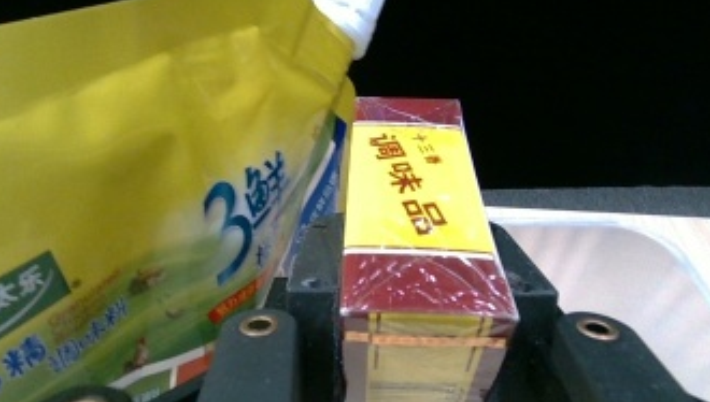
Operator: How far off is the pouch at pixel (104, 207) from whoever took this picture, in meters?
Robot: Close to 0.081 m.
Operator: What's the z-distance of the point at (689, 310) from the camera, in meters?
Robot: About 0.193 m from the camera.
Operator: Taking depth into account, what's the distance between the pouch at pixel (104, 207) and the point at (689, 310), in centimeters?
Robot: About 21.9 cm, straight-line.
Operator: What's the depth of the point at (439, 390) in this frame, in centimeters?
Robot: About 7.6 cm from the camera.
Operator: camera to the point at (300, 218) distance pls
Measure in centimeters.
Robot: Roughly 15.2 cm from the viewpoint.
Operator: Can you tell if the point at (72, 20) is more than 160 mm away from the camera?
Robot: no
